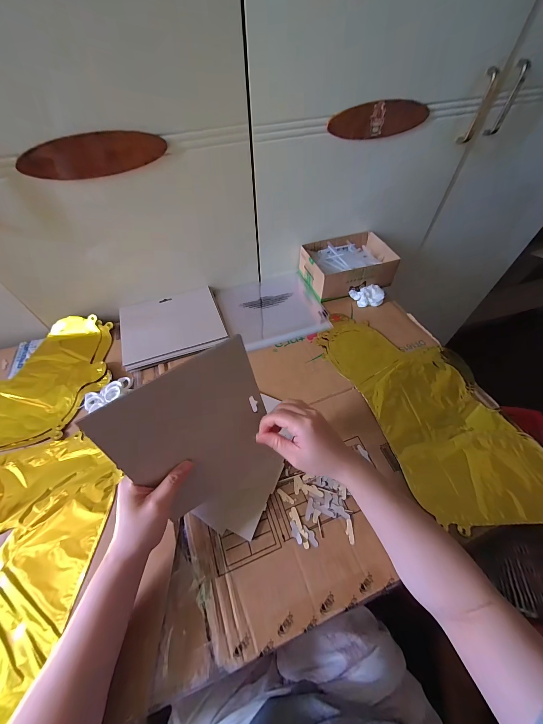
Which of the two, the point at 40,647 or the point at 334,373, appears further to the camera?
the point at 334,373

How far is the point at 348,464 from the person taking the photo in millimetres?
308

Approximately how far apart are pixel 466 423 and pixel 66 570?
1.961 ft

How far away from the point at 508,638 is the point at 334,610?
0.162 meters

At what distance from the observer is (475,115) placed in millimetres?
512

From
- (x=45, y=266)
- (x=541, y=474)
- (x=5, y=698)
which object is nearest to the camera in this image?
(x=5, y=698)

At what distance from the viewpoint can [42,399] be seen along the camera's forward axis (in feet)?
1.511

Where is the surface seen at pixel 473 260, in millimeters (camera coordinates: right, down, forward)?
(845, -426, 1126)

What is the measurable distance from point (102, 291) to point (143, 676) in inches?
22.63

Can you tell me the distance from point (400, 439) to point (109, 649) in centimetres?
41.8

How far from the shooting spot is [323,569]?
33.2cm

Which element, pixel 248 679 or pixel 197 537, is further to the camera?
pixel 248 679

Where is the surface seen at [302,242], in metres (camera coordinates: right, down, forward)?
(0.079, -0.307, 0.692)

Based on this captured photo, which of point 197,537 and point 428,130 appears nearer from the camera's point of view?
point 197,537

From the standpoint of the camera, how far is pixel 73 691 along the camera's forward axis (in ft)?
0.786

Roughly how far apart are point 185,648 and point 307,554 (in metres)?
0.164

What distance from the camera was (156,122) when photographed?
1.856 ft

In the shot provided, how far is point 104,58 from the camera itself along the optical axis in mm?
477

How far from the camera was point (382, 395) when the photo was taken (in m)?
0.445

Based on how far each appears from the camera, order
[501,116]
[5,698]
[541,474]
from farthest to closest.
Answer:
[501,116]
[541,474]
[5,698]

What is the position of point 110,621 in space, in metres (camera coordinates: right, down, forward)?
(-0.160, 0.258, 0.267)

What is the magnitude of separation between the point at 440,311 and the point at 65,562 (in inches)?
61.11

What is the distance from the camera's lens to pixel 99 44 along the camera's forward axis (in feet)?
1.509
